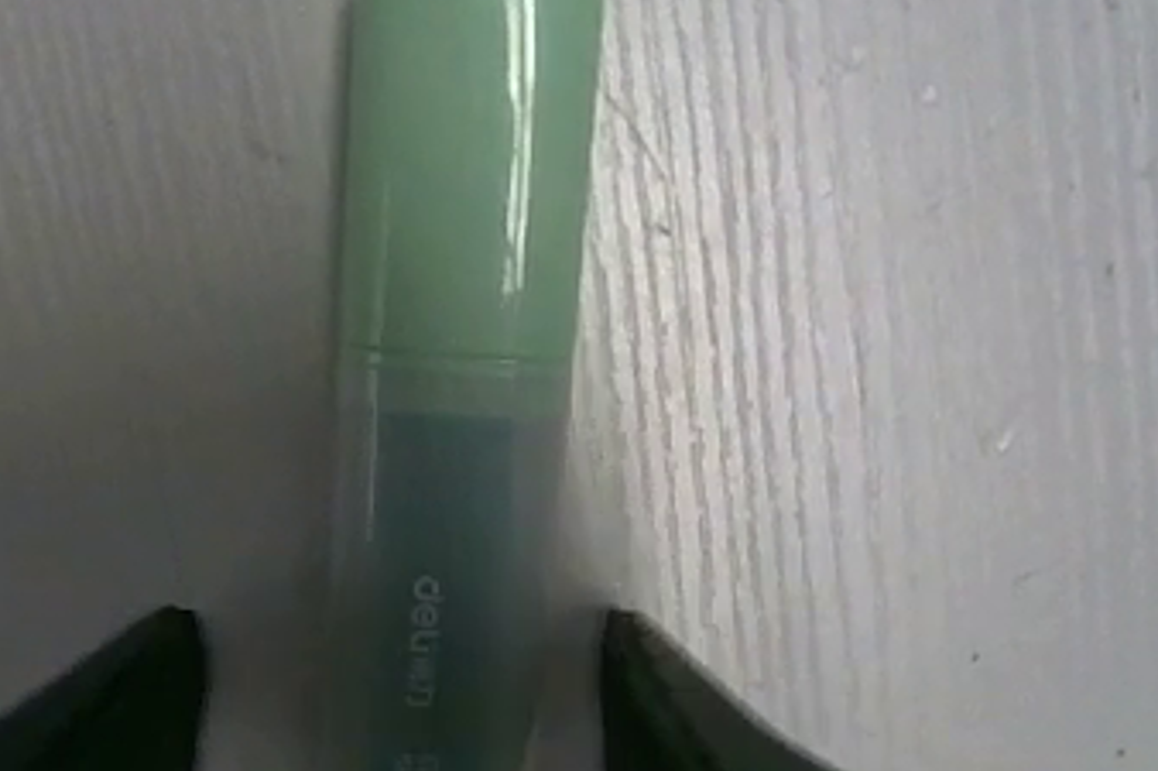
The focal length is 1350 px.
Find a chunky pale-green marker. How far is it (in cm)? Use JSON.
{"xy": [474, 29], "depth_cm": 13.2}
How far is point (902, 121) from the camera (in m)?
0.144
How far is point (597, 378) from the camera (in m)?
0.147
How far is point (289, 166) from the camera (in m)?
0.142
